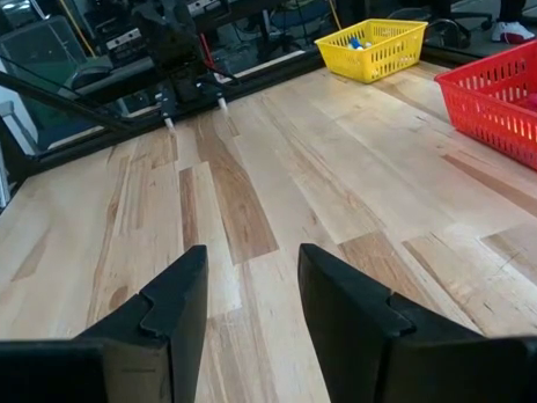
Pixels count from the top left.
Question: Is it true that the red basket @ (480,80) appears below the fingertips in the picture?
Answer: No.

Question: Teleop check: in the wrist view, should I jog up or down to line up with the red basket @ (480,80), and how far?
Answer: The red basket @ (480,80) is 3.1 cm up.

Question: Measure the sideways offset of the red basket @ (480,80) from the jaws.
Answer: Approximately 25.4 cm right.

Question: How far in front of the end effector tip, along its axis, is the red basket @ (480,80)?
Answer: Approx. 30.1 cm.

